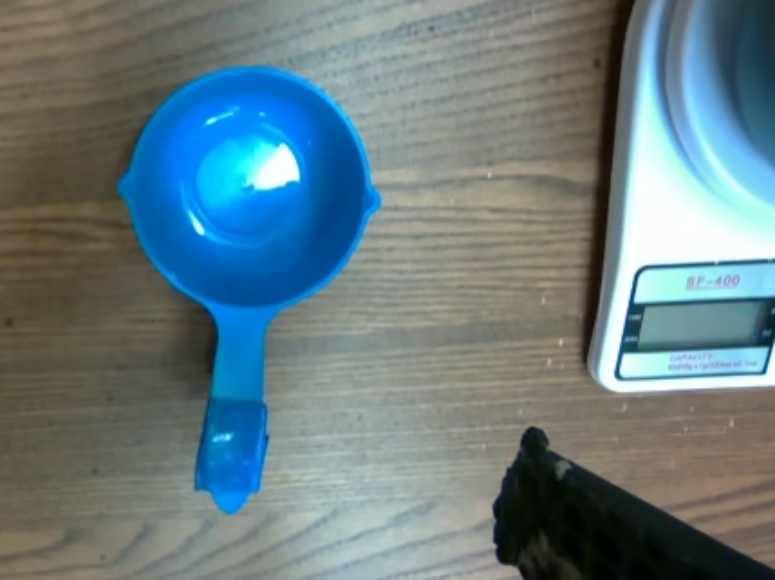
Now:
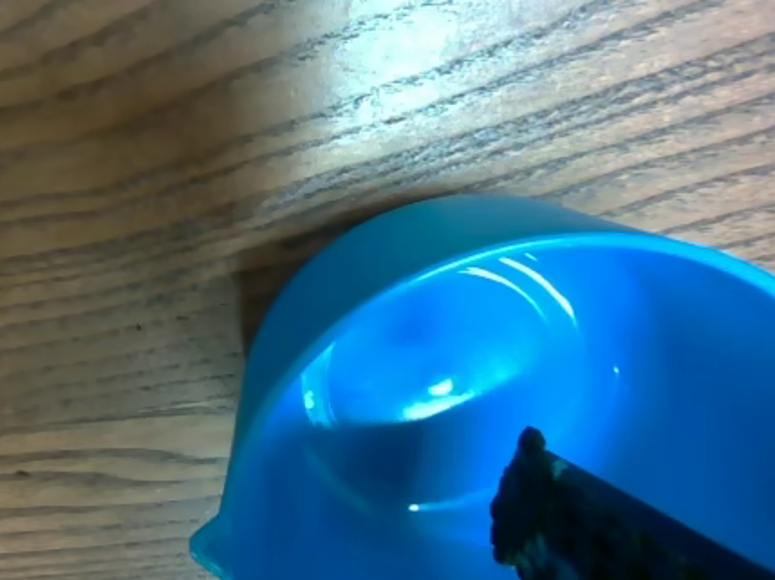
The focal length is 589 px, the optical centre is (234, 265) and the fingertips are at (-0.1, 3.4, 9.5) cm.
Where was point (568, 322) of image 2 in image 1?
[282, 137]
